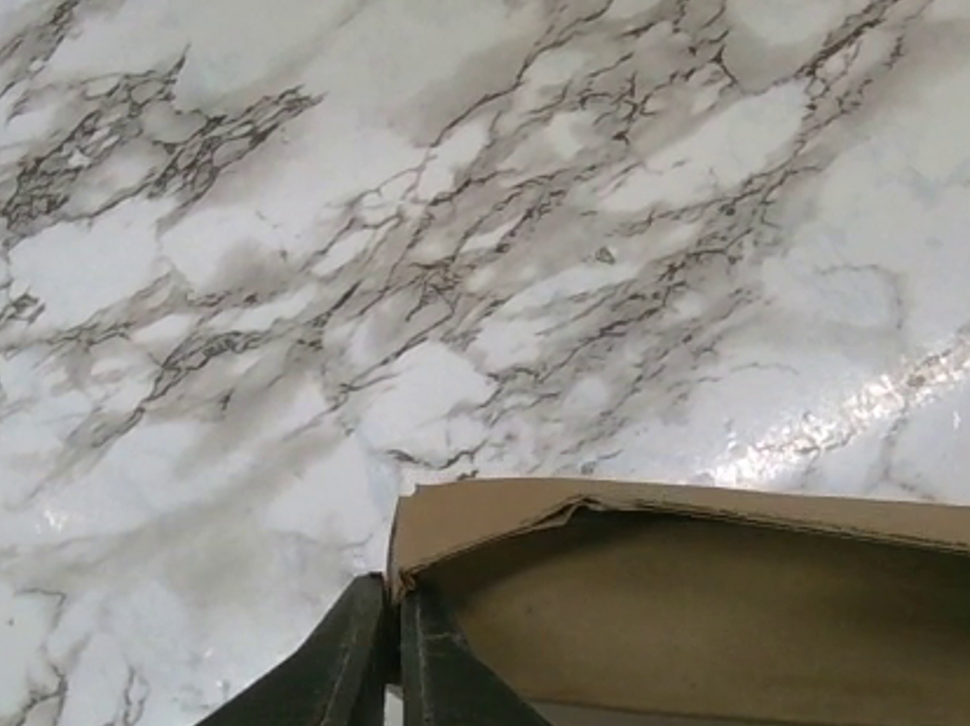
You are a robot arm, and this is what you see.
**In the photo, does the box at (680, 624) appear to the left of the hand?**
no

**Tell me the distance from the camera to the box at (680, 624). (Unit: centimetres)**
~15.1 centimetres

